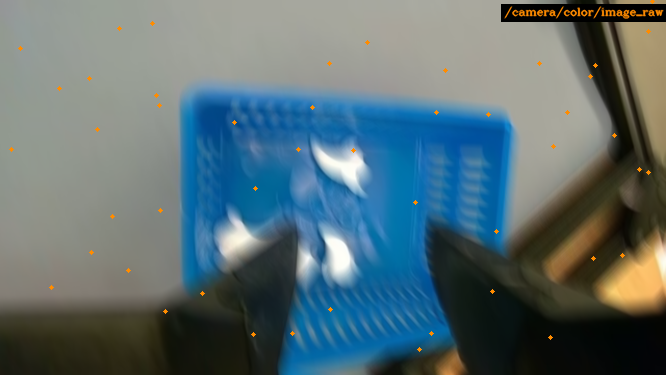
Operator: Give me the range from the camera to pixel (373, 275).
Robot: 0.213 metres.
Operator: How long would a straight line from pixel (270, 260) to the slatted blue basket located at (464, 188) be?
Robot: 0.147 metres.
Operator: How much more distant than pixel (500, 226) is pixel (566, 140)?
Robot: 0.088 metres.
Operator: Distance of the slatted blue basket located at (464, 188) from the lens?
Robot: 0.192 metres.
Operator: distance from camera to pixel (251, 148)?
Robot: 0.180 metres.
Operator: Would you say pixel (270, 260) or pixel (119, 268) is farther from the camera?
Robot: Pixel (119, 268).
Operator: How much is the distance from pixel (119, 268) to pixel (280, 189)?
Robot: 0.088 metres.
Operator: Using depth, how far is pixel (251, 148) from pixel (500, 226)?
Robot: 0.136 metres.
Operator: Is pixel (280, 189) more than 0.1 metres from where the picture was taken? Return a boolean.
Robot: True
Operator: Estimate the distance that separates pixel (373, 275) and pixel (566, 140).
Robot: 0.190 metres.
